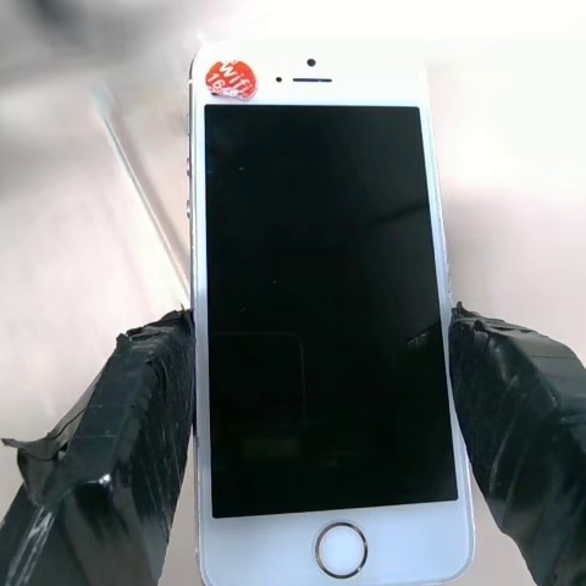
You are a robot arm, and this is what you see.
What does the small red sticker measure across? roughly 12 millimetres
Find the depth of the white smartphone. roughly 94 millimetres
